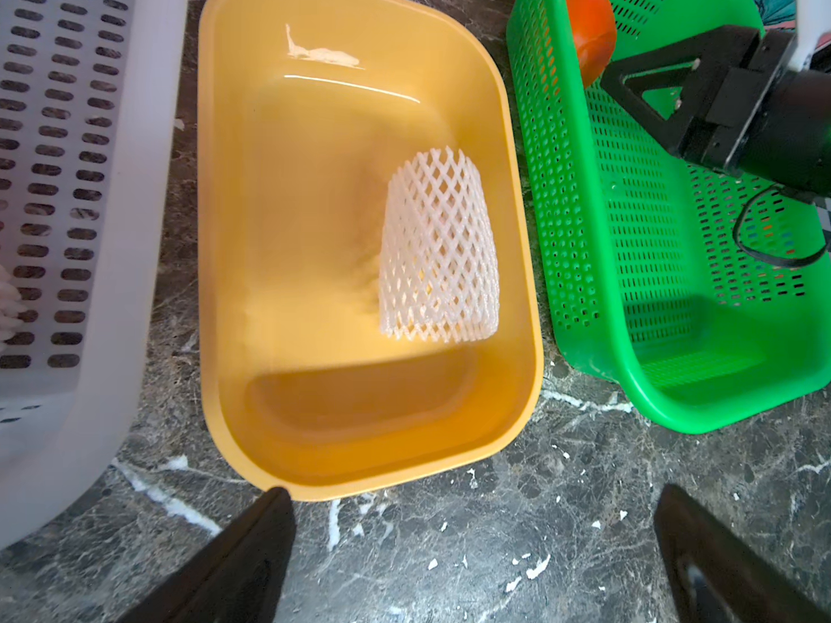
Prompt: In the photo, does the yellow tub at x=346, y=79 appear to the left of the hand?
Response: Yes

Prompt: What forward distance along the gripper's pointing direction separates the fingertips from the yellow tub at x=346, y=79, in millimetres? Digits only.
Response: 228

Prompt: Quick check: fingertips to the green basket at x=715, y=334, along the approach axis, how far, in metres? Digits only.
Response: 0.253

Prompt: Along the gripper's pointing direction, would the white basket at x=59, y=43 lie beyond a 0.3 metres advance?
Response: No

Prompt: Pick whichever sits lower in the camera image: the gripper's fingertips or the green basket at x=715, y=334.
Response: The gripper's fingertips

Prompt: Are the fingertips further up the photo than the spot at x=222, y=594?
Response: Yes

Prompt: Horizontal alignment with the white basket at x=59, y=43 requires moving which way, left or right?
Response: left

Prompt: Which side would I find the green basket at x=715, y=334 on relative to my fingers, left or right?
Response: right

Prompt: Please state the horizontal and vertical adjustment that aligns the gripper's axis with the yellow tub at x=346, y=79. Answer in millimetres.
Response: left: 84, up: 91

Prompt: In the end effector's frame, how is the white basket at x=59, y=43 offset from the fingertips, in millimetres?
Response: left: 219, up: 106, forward: 173

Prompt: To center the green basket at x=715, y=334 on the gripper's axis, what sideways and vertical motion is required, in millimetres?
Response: right: 242, down: 117

